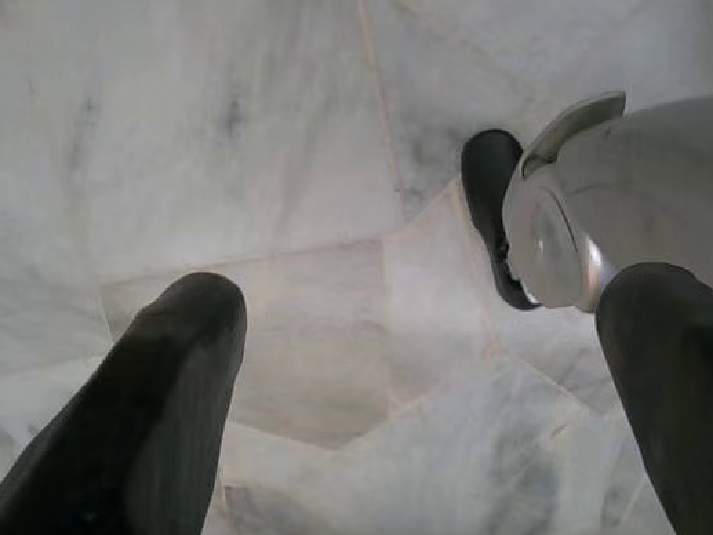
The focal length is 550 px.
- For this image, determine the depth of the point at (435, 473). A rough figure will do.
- About 67cm.
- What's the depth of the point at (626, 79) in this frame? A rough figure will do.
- About 54cm.
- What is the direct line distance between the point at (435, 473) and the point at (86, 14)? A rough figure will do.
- About 65cm.
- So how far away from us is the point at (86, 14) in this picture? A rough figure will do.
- About 59cm.
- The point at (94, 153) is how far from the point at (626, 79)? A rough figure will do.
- About 58cm.
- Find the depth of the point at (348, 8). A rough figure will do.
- About 56cm.
